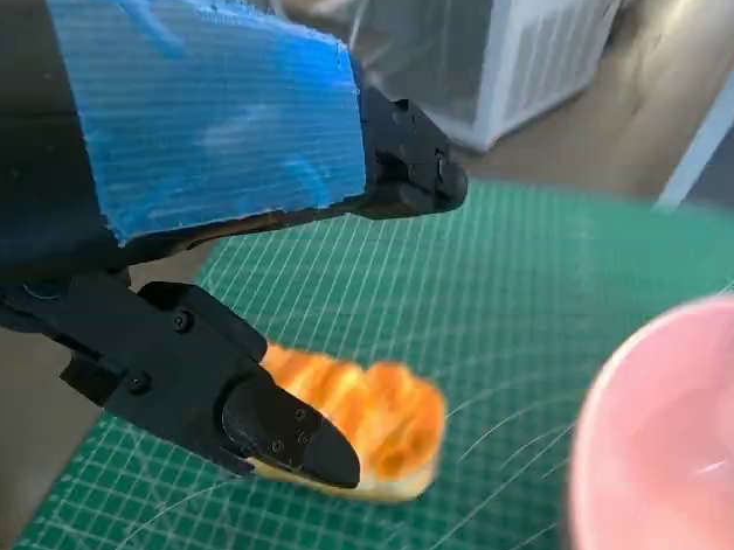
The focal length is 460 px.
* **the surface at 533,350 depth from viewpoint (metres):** 0.272
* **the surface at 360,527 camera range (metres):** 0.212
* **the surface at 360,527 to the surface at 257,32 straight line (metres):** 0.213
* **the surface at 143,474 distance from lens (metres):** 0.231
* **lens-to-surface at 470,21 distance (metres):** 1.264
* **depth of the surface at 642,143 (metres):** 1.496
